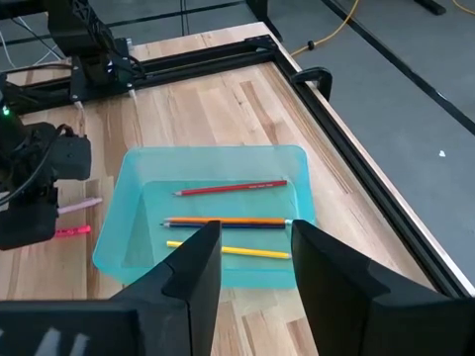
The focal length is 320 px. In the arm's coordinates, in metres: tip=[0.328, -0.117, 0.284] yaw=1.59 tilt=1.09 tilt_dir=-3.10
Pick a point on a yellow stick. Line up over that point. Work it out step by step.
Yellow stick: at (255, 252)
Where the gripper would land: below the image
Error right in the image ≈ 0.008 m
Error up in the image ≈ 0.152 m
Image right, in the arm's axes = (cos(yaw), sin(yaw)) = (cos(1.59), sin(1.59)) = (-0.019, 1.000)
Image up, in the arm's axes = (-sin(yaw), cos(yaw)) = (-1.000, -0.019)
Move = error right × image right + error up × image up = 0.008 × (-0.019, 1.000) + 0.152 × (-1.000, -0.019) = (-0.152, 0.005) m
Target = tip + move = (0.328, -0.117) + (-0.152, 0.005) = (0.176, -0.112) m
Distance to move = √((-0.152)² + 0.005²) = 0.152 m
Already lined up (within 0.02 m)? 0.152 ≥ 0.02, so no
